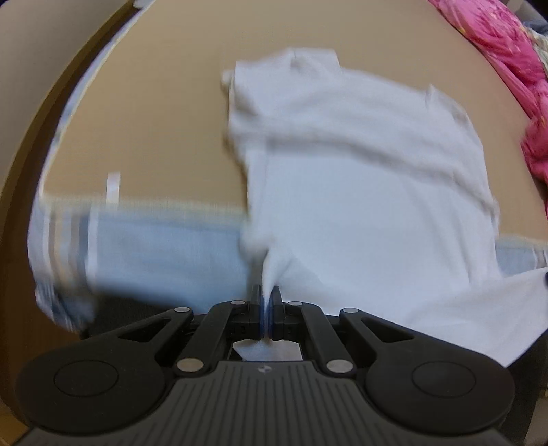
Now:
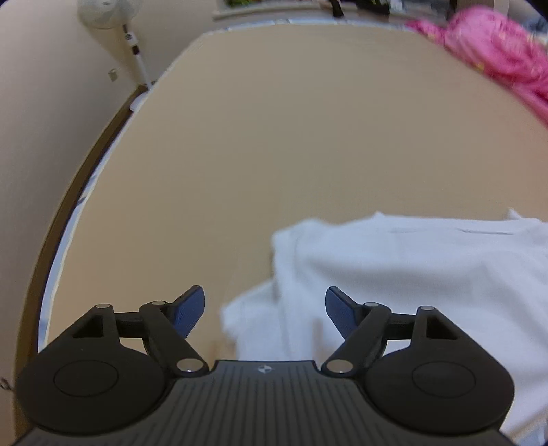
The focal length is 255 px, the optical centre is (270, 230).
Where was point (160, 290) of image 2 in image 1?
[190, 69]
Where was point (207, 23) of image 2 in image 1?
out of view
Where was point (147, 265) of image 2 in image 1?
[181, 59]
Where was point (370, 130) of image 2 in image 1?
[340, 29]
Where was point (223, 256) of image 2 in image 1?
[234, 57]
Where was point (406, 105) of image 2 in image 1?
[373, 26]
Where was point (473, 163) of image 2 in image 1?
[412, 65]
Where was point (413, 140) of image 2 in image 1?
[369, 41]
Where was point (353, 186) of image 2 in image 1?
[320, 46]
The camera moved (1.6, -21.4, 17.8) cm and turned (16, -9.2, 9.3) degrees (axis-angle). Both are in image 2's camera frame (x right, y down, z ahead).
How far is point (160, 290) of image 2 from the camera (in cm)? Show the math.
Same point in image 1: (190, 69)
Lens distortion: too large to triangulate
Depth by eye ~ 26.6 cm
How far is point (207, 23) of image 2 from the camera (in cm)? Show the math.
Same point in image 1: out of view, so can't triangulate
Depth by eye ~ 127.3 cm
